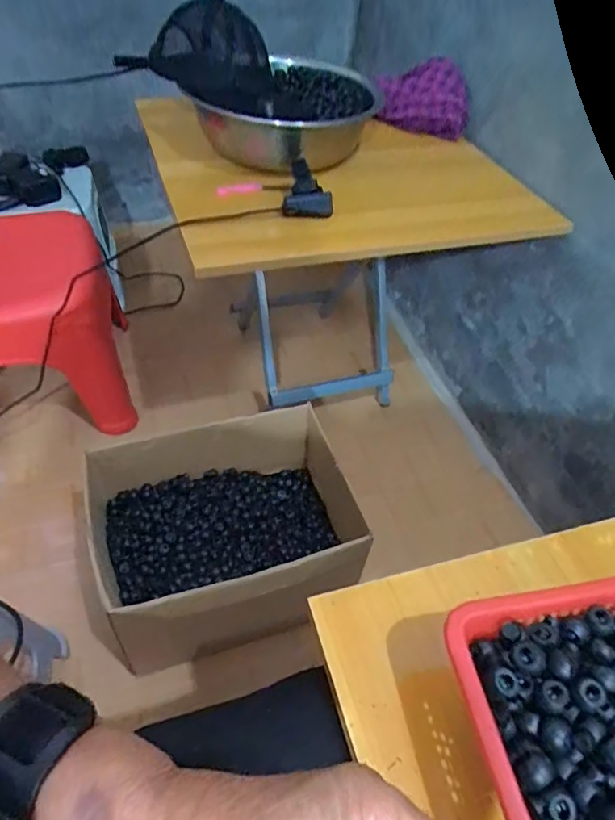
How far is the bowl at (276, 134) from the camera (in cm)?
95.4
